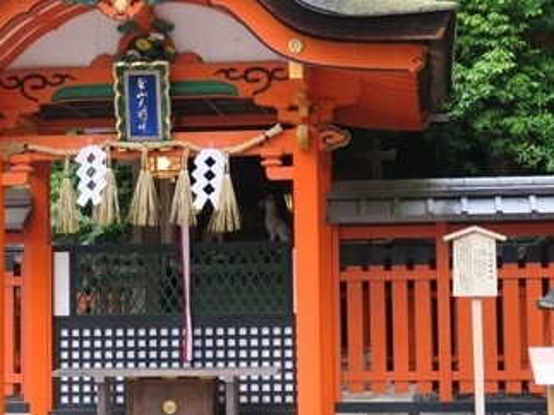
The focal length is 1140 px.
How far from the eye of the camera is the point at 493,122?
1631 cm

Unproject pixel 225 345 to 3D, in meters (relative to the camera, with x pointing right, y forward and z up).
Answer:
(-0.44, 9.86, -1.19)

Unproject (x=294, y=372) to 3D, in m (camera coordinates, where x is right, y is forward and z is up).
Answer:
(0.15, 9.80, -1.41)

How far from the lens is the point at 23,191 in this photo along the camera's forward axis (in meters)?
10.3

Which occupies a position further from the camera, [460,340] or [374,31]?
[460,340]

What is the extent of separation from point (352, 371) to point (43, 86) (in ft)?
11.6

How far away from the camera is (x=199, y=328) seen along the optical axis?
9865 mm

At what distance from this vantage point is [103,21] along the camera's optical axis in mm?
8957

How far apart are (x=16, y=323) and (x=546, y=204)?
5.39 m

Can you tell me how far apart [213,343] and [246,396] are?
0.54m

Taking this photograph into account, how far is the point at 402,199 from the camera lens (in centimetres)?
981

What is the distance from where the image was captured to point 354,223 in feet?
32.1

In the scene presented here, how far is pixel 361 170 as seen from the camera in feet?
57.2

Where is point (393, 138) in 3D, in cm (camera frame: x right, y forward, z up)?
(186, 1820, 111)

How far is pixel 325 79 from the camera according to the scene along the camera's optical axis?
8622mm

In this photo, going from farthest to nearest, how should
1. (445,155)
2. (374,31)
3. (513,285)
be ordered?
1. (445,155)
2. (513,285)
3. (374,31)

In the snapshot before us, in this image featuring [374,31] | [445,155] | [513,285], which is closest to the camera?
[374,31]

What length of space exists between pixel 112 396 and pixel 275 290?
5.60 feet

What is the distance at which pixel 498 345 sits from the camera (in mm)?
9946

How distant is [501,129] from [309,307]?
344 inches

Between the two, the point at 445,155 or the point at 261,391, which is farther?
the point at 445,155

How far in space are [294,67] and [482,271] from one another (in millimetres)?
2045

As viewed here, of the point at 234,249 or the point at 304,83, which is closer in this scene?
the point at 304,83
